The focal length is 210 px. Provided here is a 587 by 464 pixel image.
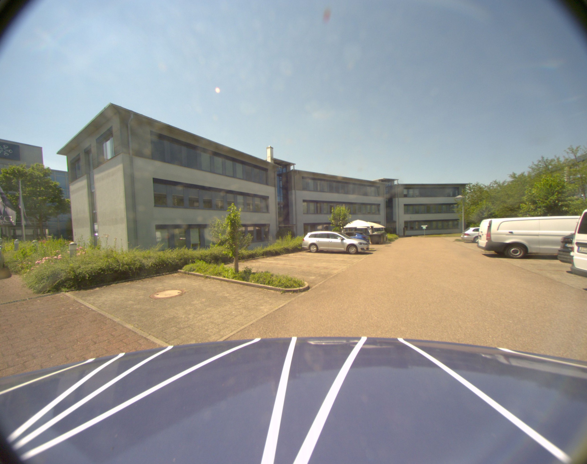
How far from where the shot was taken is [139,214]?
13368 millimetres

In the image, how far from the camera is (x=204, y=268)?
25.3ft

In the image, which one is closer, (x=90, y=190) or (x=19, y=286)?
(x=19, y=286)

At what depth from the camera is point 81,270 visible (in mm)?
5790

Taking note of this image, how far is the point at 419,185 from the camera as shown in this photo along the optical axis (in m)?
39.8

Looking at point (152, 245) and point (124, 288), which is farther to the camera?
point (152, 245)

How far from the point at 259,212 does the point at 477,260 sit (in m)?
18.6

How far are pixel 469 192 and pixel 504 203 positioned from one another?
26.5ft

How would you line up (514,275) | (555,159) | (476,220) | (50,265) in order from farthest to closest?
1. (555,159)
2. (476,220)
3. (514,275)
4. (50,265)

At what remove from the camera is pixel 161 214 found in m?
14.5

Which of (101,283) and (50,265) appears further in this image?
(50,265)

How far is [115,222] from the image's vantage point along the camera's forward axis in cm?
1367

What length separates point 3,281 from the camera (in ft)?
23.5

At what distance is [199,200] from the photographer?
55.9 feet

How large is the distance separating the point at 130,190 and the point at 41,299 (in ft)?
32.4

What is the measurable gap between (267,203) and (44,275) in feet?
64.9

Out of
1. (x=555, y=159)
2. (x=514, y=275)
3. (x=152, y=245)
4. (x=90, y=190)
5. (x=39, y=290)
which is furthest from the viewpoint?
(x=555, y=159)

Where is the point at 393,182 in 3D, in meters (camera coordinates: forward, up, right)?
(39.93, 9.96, 19.07)

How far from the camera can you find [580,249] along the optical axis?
4.53 m

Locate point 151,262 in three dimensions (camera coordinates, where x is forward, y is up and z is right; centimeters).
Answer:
(726, -99, -505)

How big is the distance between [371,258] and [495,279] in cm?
569

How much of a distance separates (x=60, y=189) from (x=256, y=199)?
94.1 feet

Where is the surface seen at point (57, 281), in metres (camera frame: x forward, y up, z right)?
(5.31, -1.22, -6.11)
